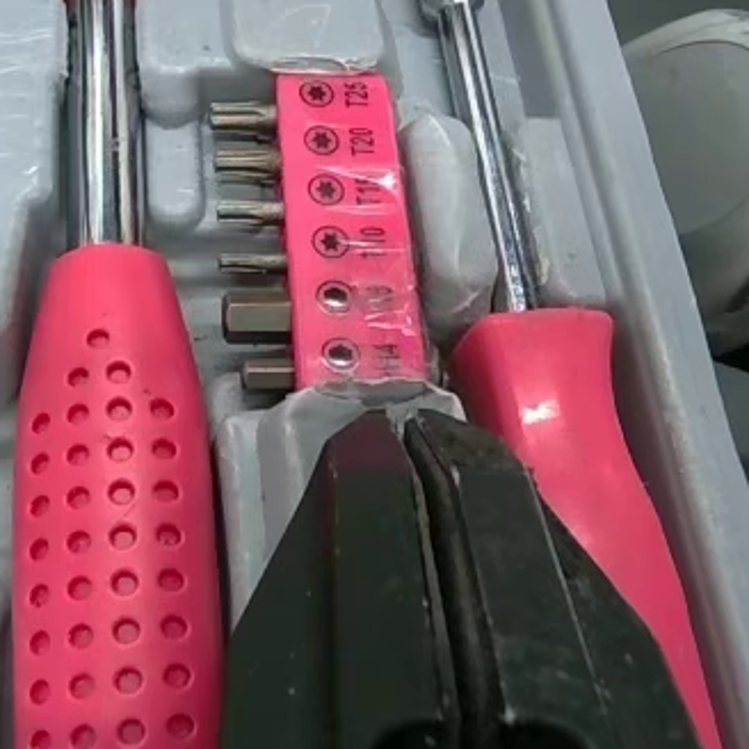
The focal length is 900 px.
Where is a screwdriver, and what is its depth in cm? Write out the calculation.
Location: (533, 366)
Edge pixels: (453, 355), (605, 314)
Apparent size = √((605 − 453)² + (355 − 314)²) = 157 px
Real size ≈ 1.9 cm
Depth = focal length × real size / apparent size = 900 × 1.9 / 157 = 10.9 cm
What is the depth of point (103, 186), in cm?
10.8
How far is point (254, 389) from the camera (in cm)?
10.5
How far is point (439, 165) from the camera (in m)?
0.115
